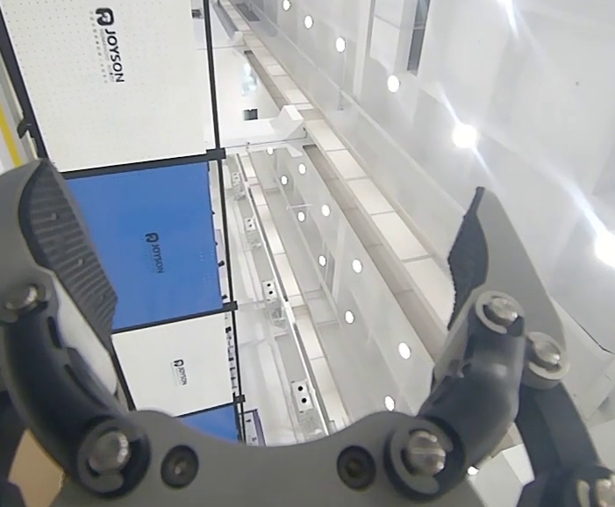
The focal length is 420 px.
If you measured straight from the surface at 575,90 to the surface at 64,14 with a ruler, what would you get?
722.7 centimetres
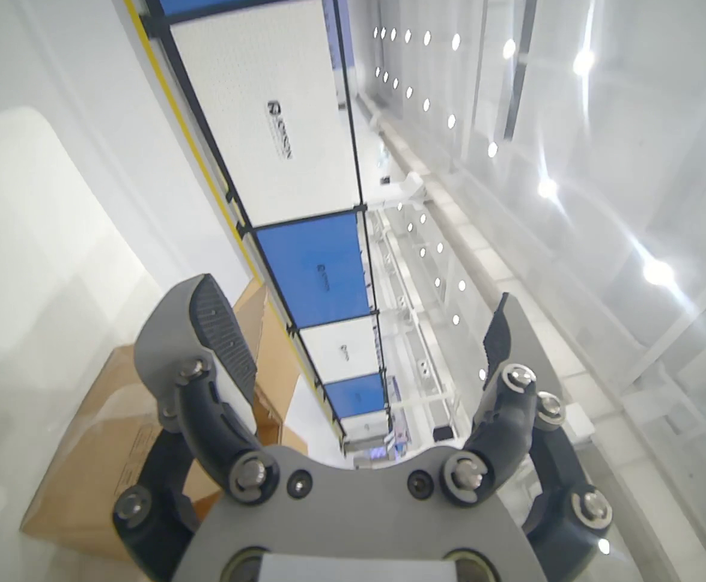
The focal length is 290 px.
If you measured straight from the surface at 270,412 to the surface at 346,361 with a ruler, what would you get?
377.0 centimetres
